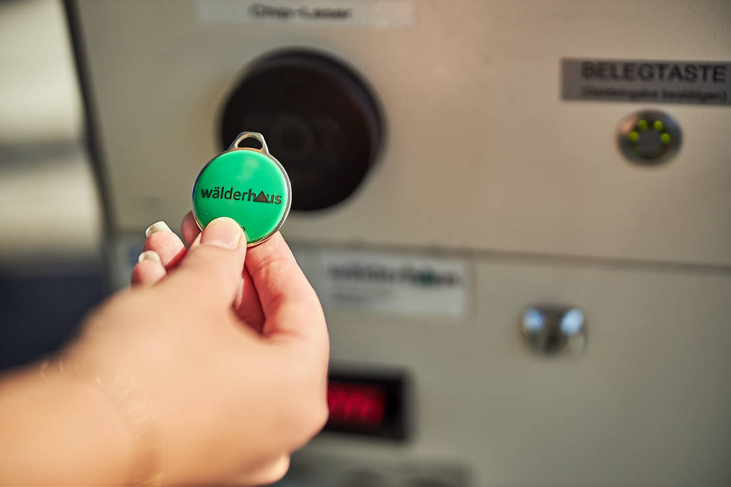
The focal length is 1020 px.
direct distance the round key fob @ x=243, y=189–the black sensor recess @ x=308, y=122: 7.1 centimeters.
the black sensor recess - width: 6.6 centimeters.
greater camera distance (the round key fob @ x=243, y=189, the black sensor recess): The black sensor recess.
